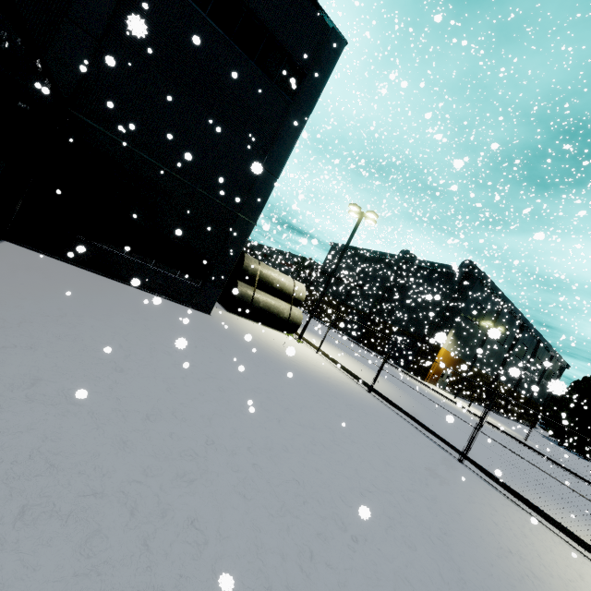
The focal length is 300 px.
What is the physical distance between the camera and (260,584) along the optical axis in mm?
3178

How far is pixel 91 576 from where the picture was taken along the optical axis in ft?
8.32

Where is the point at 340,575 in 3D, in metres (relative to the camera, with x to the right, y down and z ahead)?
(0.57, 3.58, 3.77)

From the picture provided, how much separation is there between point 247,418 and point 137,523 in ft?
11.2

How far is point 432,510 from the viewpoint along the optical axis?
664 cm

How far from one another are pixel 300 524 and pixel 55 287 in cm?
878

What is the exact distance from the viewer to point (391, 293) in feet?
155

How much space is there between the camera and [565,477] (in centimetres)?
2088

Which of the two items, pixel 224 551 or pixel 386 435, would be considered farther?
pixel 386 435

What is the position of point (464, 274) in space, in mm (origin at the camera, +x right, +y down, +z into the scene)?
(22454, -2753, 39156)

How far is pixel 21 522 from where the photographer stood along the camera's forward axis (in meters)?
2.66

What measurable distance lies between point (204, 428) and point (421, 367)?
39.1 m

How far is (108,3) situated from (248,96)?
540 centimetres

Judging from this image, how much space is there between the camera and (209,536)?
11.2 ft

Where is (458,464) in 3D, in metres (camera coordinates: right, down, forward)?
(6.09, 6.30, 11.04)

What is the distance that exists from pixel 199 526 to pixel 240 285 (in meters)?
15.4

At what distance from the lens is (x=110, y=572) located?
8.62ft

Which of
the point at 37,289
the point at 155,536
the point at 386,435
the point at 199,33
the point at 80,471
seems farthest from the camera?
the point at 199,33

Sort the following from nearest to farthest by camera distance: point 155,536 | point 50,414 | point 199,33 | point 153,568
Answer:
point 153,568 → point 155,536 → point 50,414 → point 199,33

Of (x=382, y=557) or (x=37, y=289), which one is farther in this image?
(x=37, y=289)

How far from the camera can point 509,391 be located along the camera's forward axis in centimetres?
5438

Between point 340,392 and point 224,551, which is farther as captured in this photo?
point 340,392

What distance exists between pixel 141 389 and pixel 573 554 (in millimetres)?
11617
